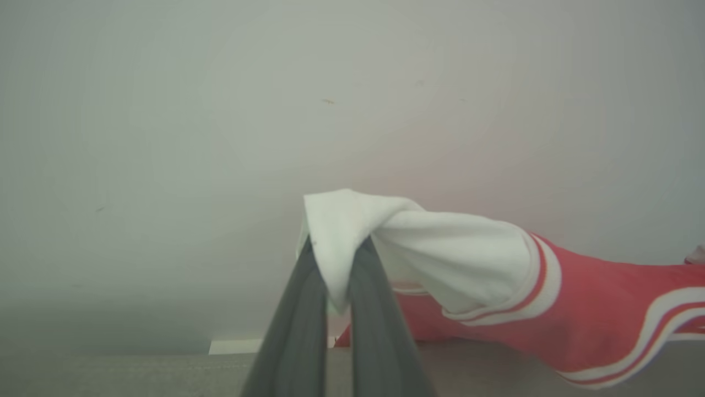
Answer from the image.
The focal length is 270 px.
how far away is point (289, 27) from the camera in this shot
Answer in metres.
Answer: 0.208 metres
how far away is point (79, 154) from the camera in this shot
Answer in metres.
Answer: 0.248 metres
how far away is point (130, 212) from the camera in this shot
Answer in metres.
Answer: 0.283 metres
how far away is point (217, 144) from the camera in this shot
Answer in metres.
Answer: 0.251 metres
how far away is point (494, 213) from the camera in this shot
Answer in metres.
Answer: 0.308 metres
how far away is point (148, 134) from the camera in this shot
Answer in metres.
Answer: 0.243 metres
